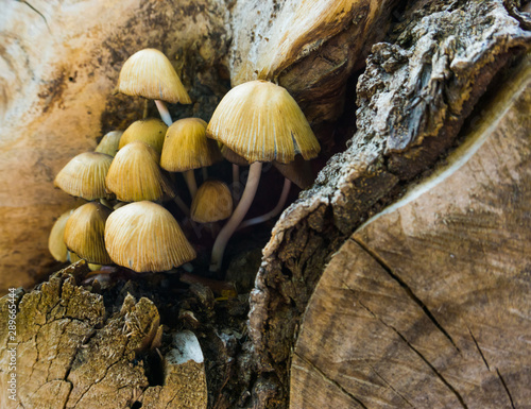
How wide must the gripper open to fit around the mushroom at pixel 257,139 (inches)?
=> 1.1
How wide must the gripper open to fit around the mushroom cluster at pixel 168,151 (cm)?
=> 6.5
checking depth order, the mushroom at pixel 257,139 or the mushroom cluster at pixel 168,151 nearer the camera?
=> mushroom
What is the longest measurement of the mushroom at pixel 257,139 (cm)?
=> 5.0
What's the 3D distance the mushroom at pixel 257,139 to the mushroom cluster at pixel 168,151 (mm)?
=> 34
